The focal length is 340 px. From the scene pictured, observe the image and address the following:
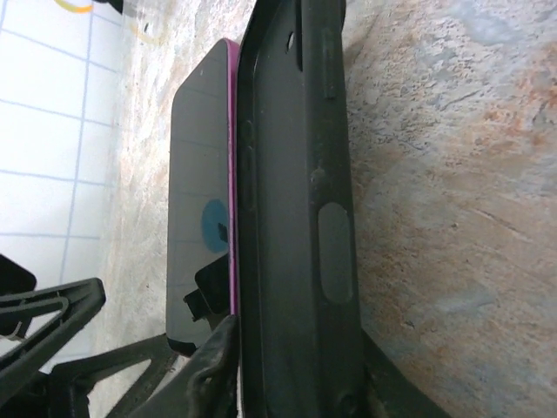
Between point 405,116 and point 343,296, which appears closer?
point 343,296

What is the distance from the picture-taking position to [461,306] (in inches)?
2.89

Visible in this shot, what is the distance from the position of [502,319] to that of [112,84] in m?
0.54

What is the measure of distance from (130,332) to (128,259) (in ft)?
0.19

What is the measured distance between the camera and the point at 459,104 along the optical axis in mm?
79

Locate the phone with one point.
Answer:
(196, 192)

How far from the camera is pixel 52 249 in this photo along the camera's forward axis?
1.294 ft

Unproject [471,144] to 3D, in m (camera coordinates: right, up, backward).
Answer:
(0.043, 0.015, -0.076)

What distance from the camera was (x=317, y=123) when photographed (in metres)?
0.07

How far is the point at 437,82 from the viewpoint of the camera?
0.08 meters

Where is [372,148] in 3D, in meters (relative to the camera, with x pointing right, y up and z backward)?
(0.026, 0.017, -0.098)

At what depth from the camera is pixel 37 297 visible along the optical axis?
0.14 meters

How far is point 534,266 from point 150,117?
27.4cm

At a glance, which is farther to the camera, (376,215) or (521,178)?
(376,215)

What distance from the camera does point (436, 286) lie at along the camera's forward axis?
7.8 centimetres

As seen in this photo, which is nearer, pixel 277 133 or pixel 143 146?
pixel 277 133

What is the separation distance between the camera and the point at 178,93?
0.638ft

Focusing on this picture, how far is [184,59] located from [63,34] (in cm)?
33.9
